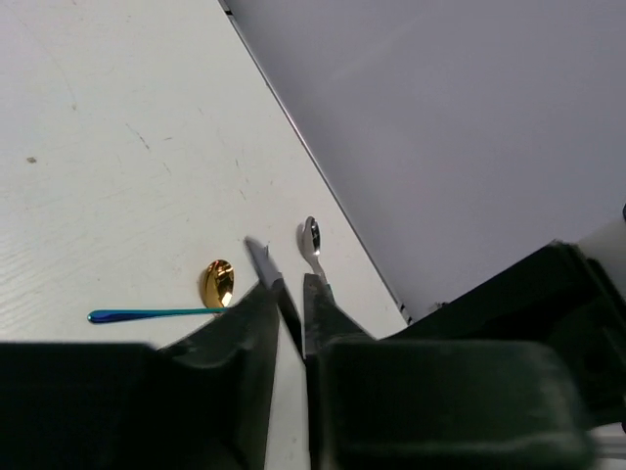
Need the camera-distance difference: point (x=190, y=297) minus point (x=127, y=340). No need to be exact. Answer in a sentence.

Point (x=190, y=297) sits 60 mm further back.

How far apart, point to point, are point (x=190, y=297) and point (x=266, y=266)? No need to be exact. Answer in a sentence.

It comes to 117 mm.

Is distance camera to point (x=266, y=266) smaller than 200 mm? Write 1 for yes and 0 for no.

0

